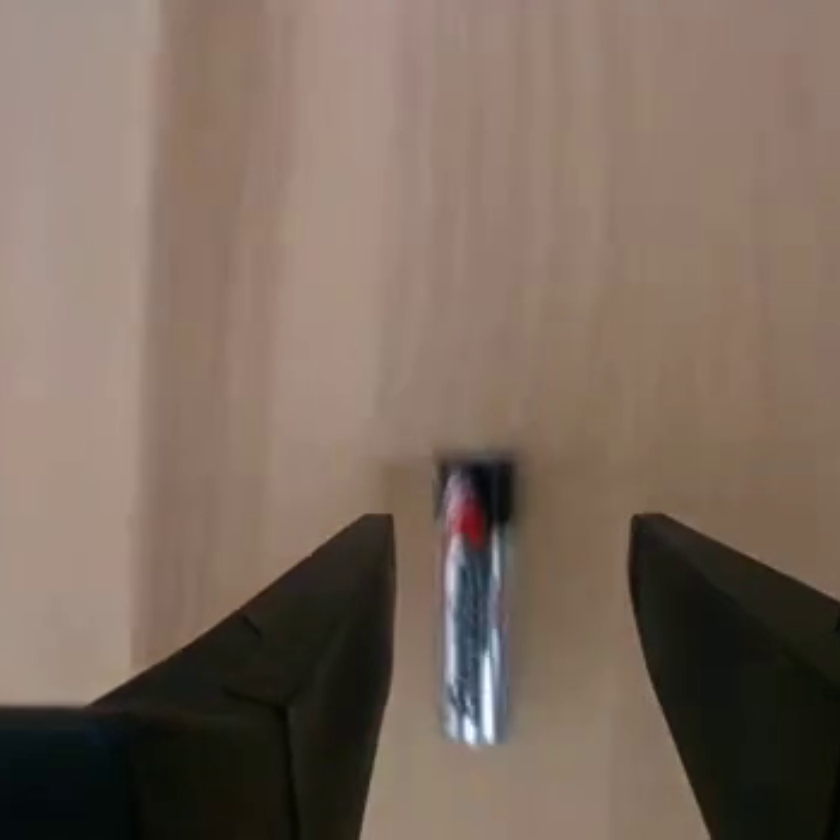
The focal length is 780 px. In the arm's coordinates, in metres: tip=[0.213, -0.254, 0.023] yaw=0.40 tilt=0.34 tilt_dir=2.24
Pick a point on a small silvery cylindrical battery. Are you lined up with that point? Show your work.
Small silvery cylindrical battery: at (471, 478)
Going straight down, the gripper lands at: (511, 517)
Gap right in the image ≈ -0.007 m
Gap up in the image ≈ 0.007 m
Image right, in the arm's axes = (cos(yaw), sin(yaw)) = (cos(0.40), sin(0.40)) = (0.921, 0.389)
Image up, in the arm's axes = (-sin(yaw), cos(yaw)) = (-0.389, 0.921)
Move = gap right × image right + gap up × image up = -0.007 × (0.921, 0.389) + 0.007 × (-0.389, 0.921) = (-0.009, 0.004) m
Goal = tip + move = (0.213, -0.254) + (-0.009, 0.004) = (0.204, -0.250) m
Distance to move = √((-0.009)² + 0.004²) = 0.010 m
Lined up (within 0.02 m)? 0.010 < 0.02, so yes
